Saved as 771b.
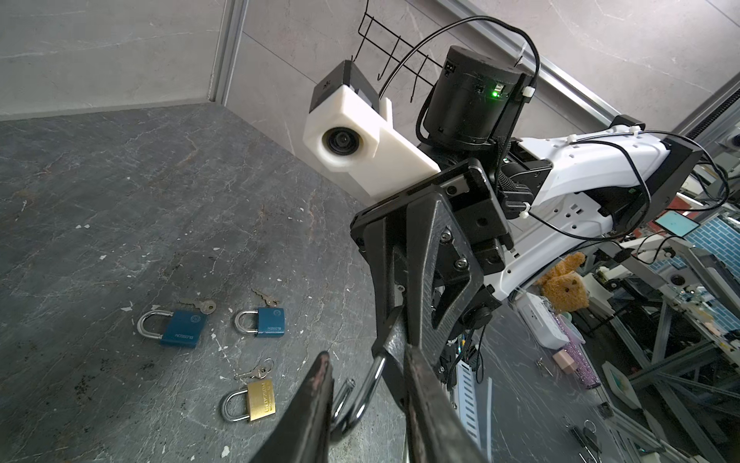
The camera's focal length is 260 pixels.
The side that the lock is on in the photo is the left.
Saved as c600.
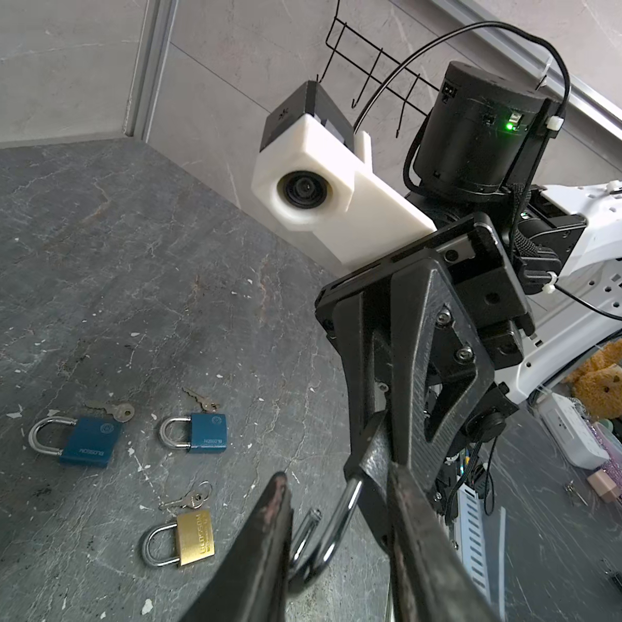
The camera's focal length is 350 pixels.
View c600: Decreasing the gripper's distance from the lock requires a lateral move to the left.
